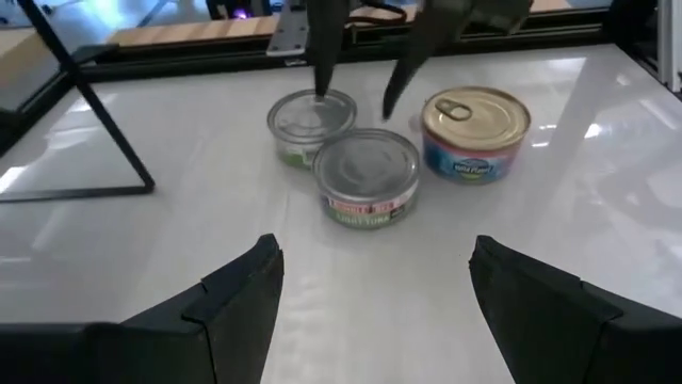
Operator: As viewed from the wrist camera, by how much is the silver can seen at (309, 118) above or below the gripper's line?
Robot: 1.3 centimetres up
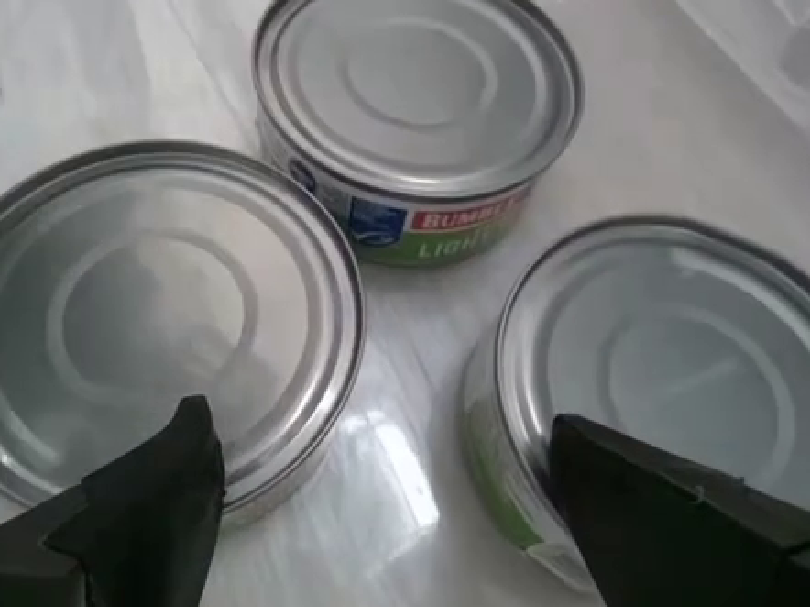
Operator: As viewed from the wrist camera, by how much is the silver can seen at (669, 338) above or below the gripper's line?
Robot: 1.6 centimetres up
